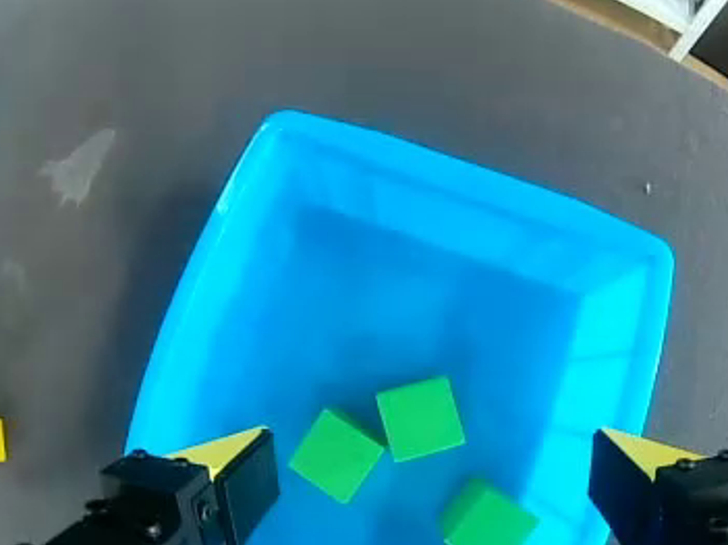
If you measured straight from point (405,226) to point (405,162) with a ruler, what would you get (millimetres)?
56 millimetres
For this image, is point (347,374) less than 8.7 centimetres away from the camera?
no
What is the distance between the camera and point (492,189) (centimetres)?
14.4 centimetres
